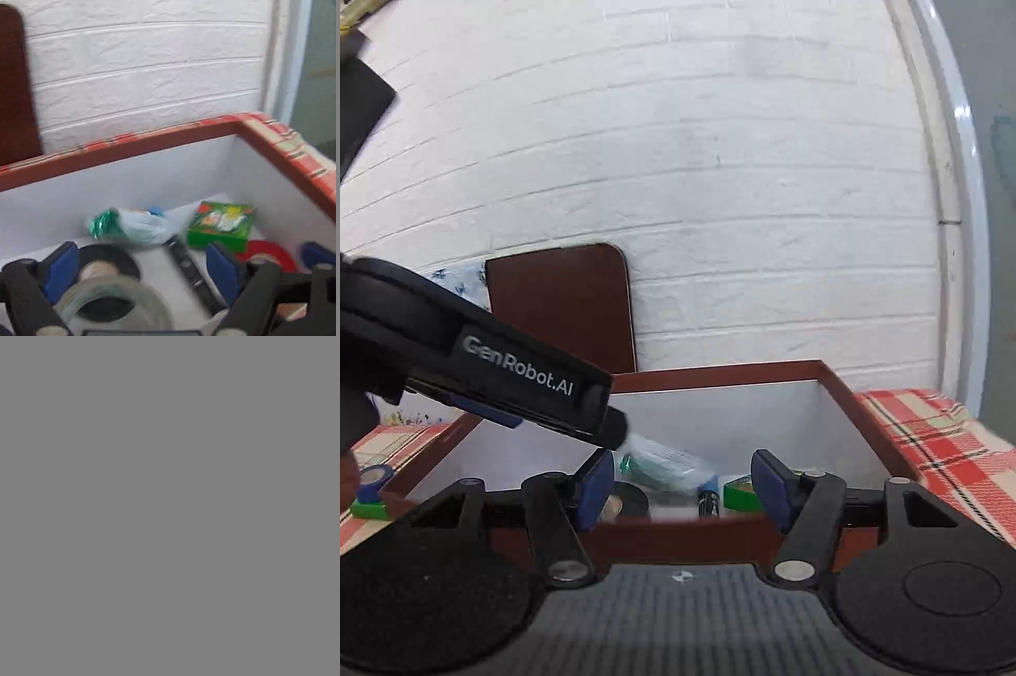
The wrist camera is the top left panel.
**Need depth of the box seen at (299, 180) from the camera. (Unit: centimetres) Spell it out.**
Twenty-six centimetres.

**Range to the slim black bar seen at (189, 276)? (Unit: centimetres) Spell it out.**
Twenty-seven centimetres.

**The green carton seen at (222, 224) or pixel (56, 97), farther from camera?**
Pixel (56, 97).

**I'd like the distance from the camera to the black tape roll seen at (108, 263). (Unit: centimetres) Spell it out.**
Twenty-seven centimetres.

**When you look at this photo, can you tell me which of the two, pixel (163, 292) or pixel (16, 300), is positioned farther away from the camera that took it?**
Pixel (163, 292).

